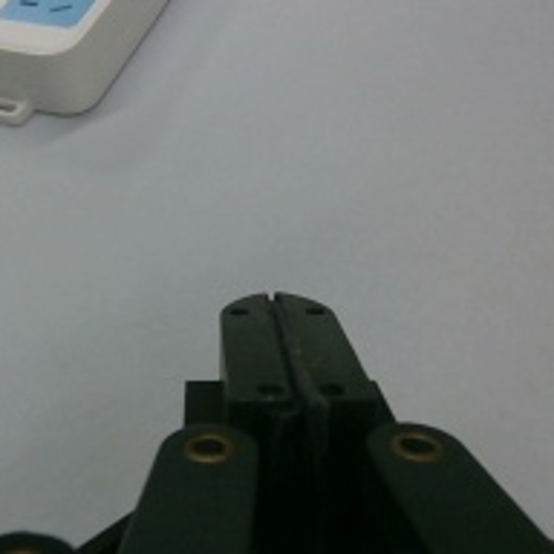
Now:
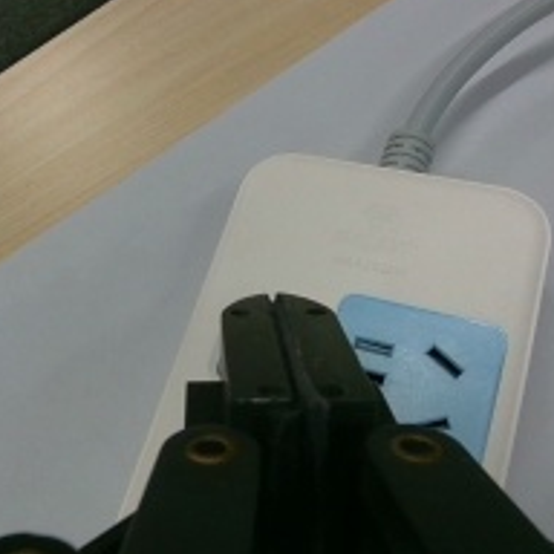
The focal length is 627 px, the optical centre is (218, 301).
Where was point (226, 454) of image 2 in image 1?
on the gripper
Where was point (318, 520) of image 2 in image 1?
on the gripper
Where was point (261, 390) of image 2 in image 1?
on the gripper
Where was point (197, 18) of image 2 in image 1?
out of view
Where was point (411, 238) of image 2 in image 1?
out of view
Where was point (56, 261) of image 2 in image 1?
out of view
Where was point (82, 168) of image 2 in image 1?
out of view
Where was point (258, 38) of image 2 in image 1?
out of view
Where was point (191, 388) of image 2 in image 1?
on the gripper
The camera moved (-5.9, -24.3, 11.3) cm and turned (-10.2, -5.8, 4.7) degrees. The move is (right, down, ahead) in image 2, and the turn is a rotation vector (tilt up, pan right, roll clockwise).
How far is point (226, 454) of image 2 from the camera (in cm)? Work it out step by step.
In image 1: it moves with the camera, so can't triangulate
Estimated depth ≈ 7.1 cm
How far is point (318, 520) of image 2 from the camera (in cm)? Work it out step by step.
In image 1: it moves with the camera, so can't triangulate
Estimated depth ≈ 7.8 cm
